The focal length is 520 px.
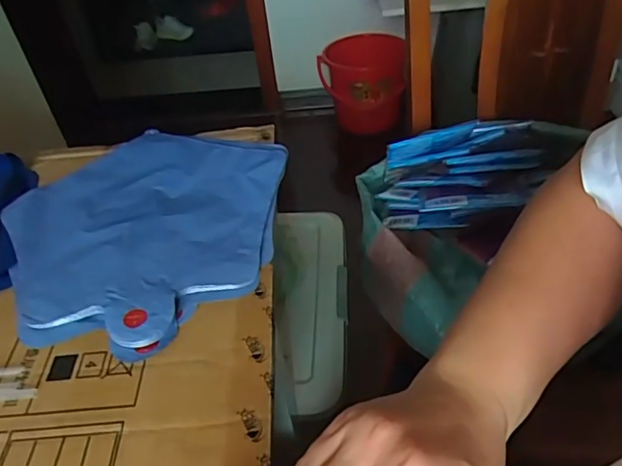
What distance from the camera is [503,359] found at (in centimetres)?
27.5

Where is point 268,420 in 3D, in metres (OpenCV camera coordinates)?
(-0.024, 0.106, 0.295)

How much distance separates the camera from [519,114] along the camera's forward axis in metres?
0.90

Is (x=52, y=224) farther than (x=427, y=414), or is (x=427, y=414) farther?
(x=52, y=224)

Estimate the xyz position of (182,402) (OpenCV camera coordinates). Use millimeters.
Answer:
(-76, 100, 308)

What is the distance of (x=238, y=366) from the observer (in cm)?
32.5

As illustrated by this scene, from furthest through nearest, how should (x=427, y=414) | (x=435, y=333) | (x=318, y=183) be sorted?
1. (x=318, y=183)
2. (x=435, y=333)
3. (x=427, y=414)

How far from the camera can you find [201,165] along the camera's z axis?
490 millimetres

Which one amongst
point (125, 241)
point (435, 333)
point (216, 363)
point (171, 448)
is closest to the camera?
point (171, 448)

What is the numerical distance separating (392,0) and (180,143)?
1.45 m

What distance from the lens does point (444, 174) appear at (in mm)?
671

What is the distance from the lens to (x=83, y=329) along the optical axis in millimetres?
356

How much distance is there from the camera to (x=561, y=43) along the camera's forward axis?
2.583 ft

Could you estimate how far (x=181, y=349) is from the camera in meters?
0.34

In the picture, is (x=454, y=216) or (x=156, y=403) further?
(x=454, y=216)

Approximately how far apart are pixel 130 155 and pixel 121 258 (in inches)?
6.49

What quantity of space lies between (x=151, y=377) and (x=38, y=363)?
0.08 meters

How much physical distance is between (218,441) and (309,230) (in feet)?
2.56

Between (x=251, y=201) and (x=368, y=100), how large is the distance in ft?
5.56

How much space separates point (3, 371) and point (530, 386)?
31.7 centimetres

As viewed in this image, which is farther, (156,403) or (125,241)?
(125,241)

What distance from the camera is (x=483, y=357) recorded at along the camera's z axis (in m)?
0.28

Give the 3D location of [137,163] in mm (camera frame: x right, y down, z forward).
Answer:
(-168, -68, 509)
